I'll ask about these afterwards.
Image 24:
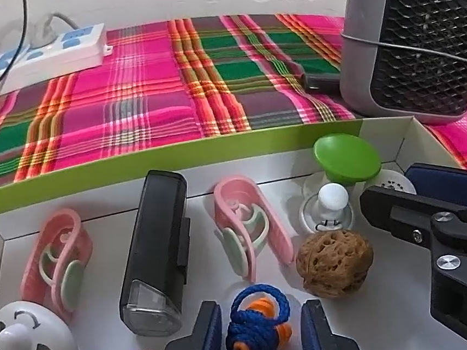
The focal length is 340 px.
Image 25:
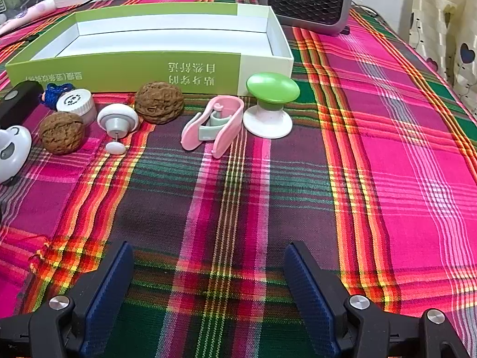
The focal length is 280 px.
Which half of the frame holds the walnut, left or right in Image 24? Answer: Right
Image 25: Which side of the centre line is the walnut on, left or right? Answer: Left
